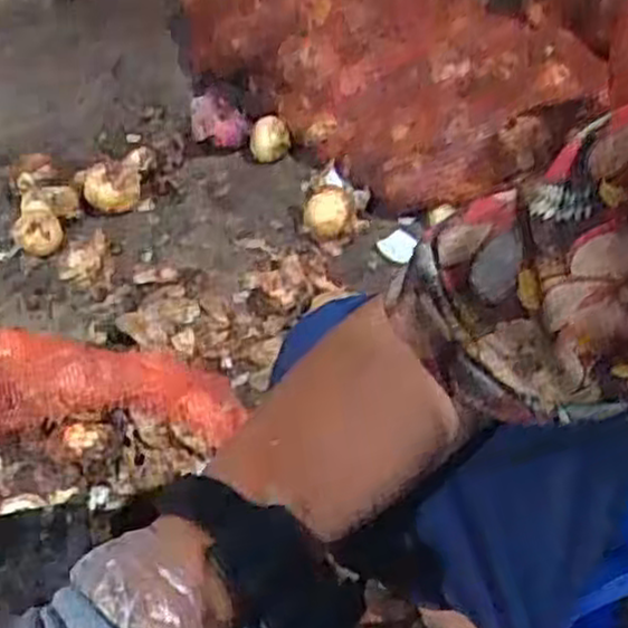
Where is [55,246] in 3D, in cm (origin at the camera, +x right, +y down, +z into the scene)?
(-35.1, -9.2, 117.8)

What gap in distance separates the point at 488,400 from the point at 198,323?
2.357ft

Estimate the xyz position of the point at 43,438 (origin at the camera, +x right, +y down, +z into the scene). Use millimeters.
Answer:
(-266, 122, 848)

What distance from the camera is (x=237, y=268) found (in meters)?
1.140

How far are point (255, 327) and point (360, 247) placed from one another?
18.9 cm

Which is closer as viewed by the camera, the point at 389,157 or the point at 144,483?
the point at 144,483

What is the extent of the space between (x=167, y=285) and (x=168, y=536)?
80.5 centimetres

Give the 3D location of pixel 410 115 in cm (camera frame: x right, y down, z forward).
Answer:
(12.9, -26.5, 117.7)

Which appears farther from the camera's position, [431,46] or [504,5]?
[504,5]

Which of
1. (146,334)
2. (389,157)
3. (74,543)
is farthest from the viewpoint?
(389,157)

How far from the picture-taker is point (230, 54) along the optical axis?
132.5 cm

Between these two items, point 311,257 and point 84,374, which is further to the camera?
point 311,257

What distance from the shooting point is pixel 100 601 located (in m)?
0.326

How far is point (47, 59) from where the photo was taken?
1.378 meters

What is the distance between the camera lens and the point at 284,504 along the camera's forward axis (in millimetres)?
361

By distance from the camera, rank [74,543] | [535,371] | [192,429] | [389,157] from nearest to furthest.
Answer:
1. [535,371]
2. [74,543]
3. [192,429]
4. [389,157]

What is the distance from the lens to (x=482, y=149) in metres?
1.148

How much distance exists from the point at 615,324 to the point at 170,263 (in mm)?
875

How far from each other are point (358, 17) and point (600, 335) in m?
0.987

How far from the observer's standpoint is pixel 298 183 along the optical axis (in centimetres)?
124.4

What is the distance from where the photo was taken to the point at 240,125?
4.213 ft

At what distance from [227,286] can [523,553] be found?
2.313 ft

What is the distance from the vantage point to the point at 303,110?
1247 millimetres
